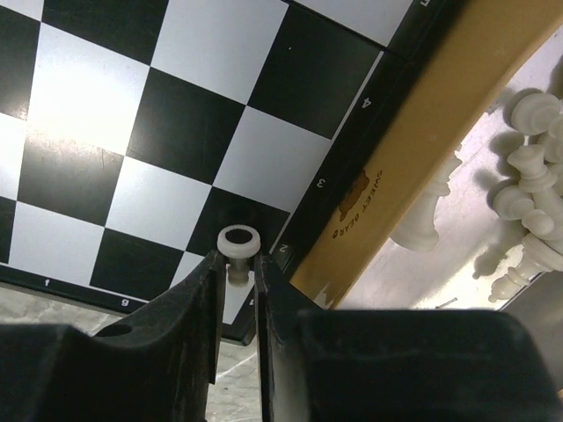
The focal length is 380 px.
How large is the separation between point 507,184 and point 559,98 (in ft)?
0.122

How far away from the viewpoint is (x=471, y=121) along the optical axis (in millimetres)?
98

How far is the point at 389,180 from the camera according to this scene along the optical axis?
12.3 centimetres

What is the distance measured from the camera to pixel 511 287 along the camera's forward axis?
0.600 feet

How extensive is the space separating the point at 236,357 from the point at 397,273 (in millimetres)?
99

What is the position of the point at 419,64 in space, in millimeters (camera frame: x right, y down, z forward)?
(43, -46, 123)

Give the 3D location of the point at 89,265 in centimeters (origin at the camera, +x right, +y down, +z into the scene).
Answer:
(-7.8, 2.2, 14.9)

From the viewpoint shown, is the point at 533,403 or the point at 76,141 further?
the point at 76,141

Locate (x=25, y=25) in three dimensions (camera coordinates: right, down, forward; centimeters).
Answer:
(-7.3, -5.3, 10.3)

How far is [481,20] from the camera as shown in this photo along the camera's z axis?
0.358ft

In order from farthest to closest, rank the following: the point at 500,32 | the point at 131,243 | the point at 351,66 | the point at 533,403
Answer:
the point at 131,243
the point at 351,66
the point at 500,32
the point at 533,403

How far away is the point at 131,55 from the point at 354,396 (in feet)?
0.369

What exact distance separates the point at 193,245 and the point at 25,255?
66 mm

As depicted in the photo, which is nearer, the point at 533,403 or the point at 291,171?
the point at 533,403

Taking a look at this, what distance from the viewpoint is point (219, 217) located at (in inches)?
5.68

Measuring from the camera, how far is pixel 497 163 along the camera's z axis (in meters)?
0.162

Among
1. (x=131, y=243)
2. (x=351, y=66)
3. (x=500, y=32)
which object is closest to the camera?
(x=500, y=32)

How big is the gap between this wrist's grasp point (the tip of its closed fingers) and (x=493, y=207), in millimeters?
112

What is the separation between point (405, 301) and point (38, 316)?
186 mm

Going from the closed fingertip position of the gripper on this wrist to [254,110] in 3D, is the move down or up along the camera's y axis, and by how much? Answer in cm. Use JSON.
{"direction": "up", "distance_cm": 5.1}

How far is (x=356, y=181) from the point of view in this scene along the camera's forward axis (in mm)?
143

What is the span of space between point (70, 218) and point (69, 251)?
0.016m

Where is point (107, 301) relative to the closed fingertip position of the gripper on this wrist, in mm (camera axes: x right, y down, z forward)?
(-59, 21, 12)

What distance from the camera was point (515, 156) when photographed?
155 millimetres

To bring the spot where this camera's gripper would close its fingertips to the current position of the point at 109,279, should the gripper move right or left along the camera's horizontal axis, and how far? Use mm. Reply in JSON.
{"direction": "left", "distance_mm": 55}

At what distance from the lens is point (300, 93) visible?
4.84 inches
